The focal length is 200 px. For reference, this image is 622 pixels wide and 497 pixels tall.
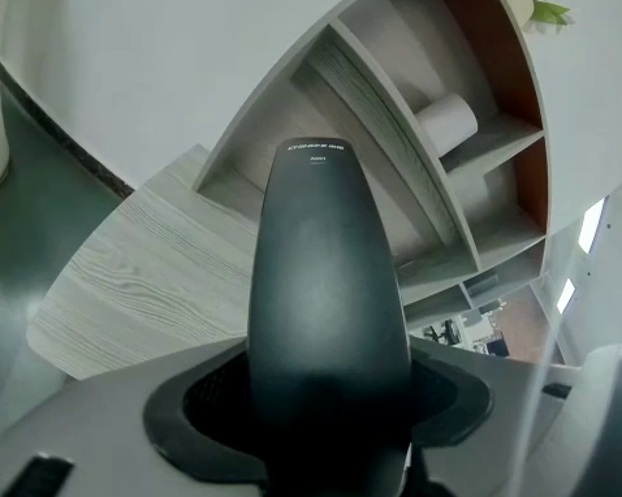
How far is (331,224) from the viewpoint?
0.324 ft

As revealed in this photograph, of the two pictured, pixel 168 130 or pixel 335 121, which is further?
pixel 168 130

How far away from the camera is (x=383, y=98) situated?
25.8 centimetres

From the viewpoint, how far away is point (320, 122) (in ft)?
1.12

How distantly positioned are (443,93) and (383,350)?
0.44 meters

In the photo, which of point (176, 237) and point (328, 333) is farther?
point (176, 237)

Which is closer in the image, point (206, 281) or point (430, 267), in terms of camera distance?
point (206, 281)

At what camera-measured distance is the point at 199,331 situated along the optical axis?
0.24 m

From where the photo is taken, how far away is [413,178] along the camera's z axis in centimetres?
39.0

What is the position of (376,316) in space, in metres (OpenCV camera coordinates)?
(0.026, 0.028, 0.075)

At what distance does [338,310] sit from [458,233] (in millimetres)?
584

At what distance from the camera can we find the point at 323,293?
0.08 metres

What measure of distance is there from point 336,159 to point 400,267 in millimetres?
615

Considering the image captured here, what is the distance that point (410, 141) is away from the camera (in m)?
0.31

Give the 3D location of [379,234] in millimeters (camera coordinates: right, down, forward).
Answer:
(34, -7, 95)

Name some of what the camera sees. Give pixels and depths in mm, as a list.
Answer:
- handset (327, 297): 79 mm

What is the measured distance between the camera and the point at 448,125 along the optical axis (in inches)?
9.22

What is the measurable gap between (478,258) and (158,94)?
2.863ft
